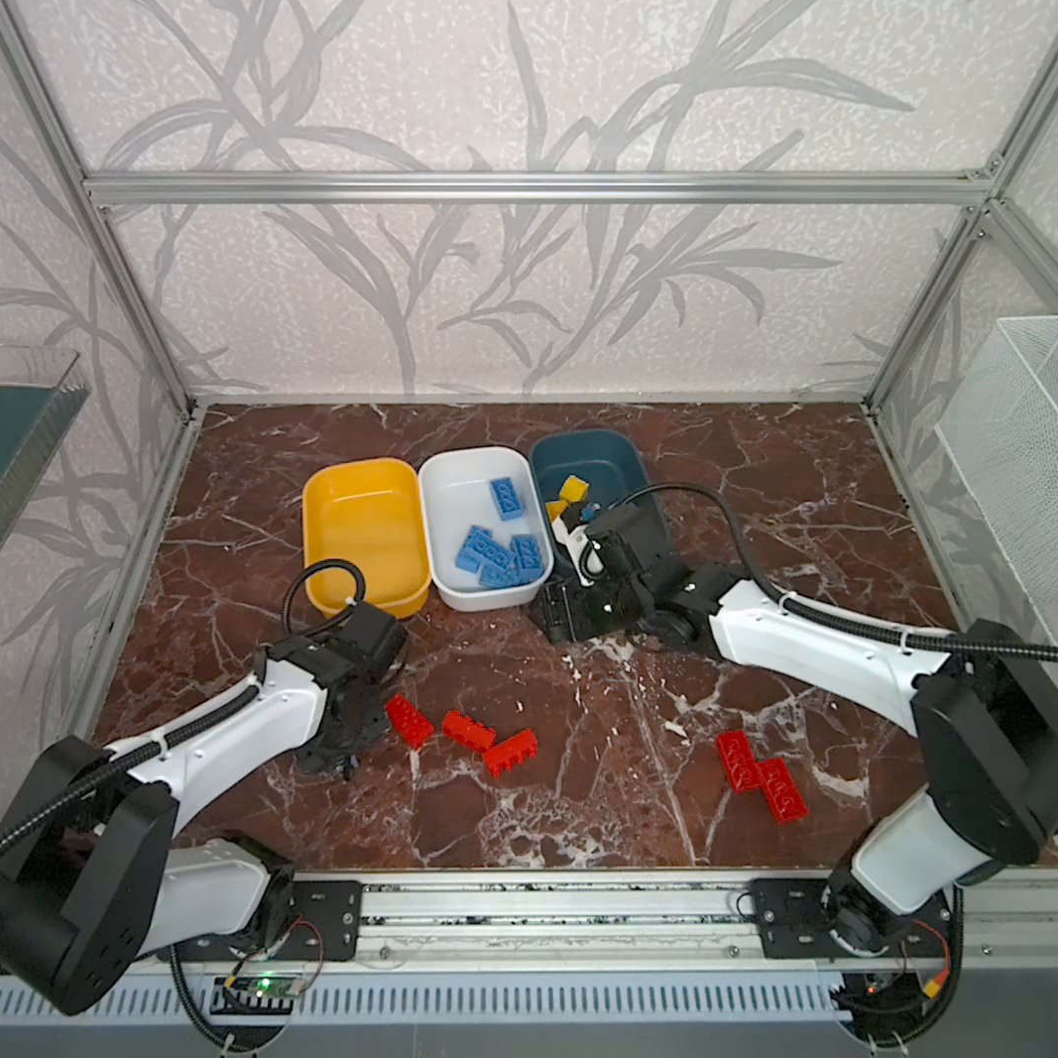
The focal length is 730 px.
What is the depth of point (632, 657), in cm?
94.3
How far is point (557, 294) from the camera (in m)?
1.123
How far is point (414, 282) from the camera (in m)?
1.102
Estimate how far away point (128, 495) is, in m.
1.112
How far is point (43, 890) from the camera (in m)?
0.427
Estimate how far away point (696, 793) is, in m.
0.834
